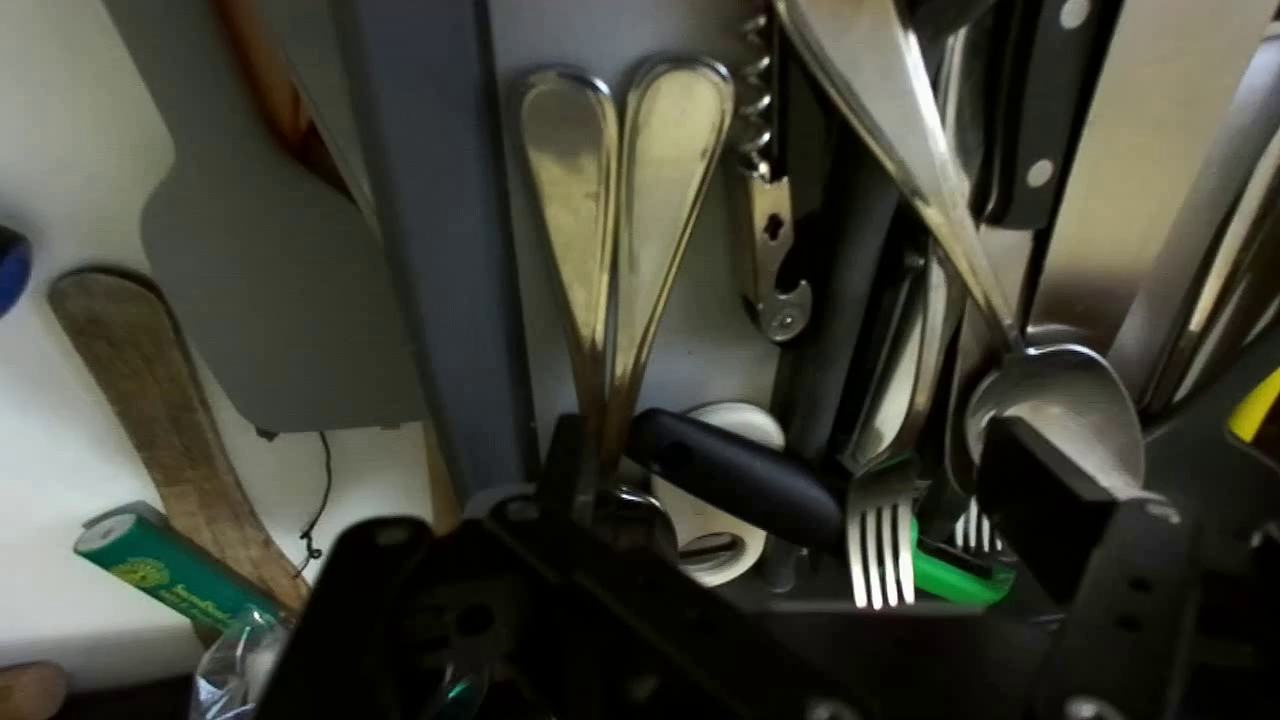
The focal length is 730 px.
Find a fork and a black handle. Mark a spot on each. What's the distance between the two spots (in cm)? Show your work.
Fork: at (880, 556), depth ≈ 25.5 cm
Black handle: at (741, 479), depth ≈ 23.4 cm
Gap across the image ≈ 5.9 cm
Depth gap = 25.5 − 23.4 = 2.1 cm
Straight-line distance = √(gap across the image² + depth gap²) = √(5.9² + 2.1²) = 6.3 cm
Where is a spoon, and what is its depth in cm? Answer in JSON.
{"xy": [1069, 390], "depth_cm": 22.9}
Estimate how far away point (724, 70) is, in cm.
17.0
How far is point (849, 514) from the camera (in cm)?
24.7
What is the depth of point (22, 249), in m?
0.174
